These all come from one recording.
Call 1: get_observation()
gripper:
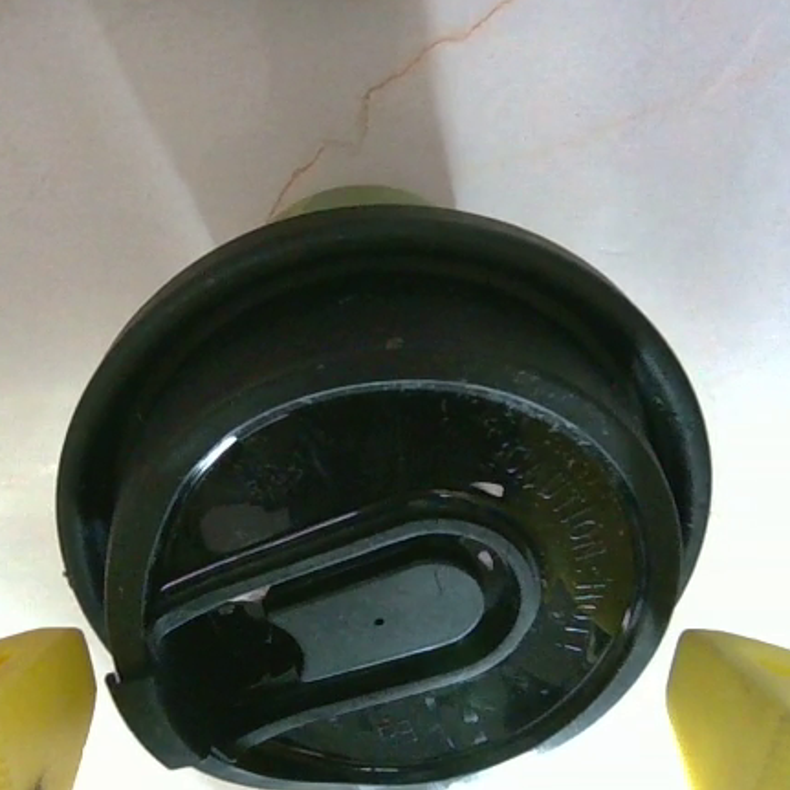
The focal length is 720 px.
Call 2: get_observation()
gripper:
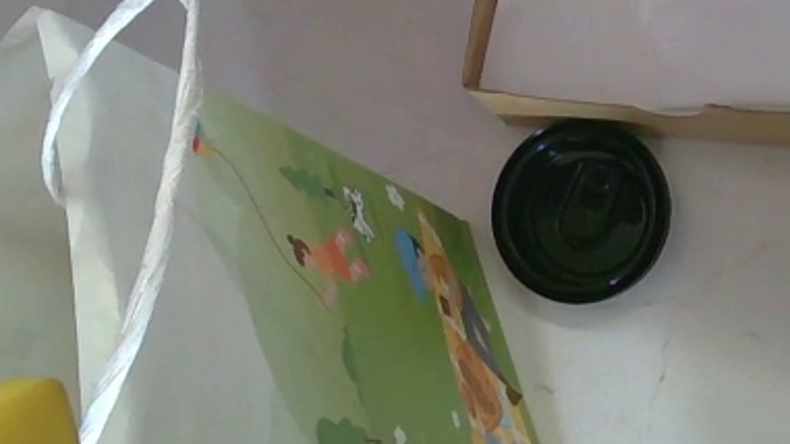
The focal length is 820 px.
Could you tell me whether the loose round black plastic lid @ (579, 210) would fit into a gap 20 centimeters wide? yes
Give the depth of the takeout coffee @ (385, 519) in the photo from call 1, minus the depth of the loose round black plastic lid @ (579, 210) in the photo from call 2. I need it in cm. -32.7 centimeters
